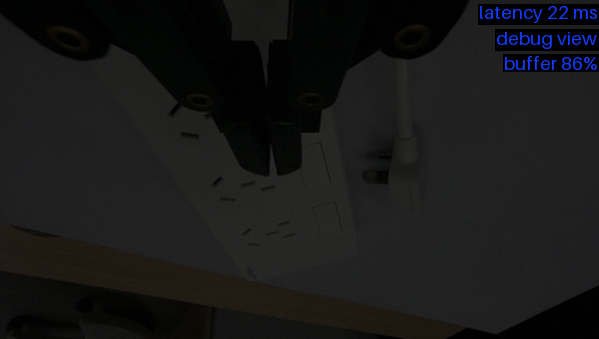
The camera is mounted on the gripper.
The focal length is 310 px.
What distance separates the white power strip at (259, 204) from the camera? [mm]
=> That's 172 millimetres.
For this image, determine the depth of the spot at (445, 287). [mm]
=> Maybe 325 millimetres.
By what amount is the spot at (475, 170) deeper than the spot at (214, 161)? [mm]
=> My estimate is 62 millimetres.
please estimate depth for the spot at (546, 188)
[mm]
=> About 234 millimetres.
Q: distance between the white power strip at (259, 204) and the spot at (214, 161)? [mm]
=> That's roughly 38 millimetres.
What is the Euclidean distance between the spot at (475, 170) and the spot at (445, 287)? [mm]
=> My estimate is 172 millimetres.
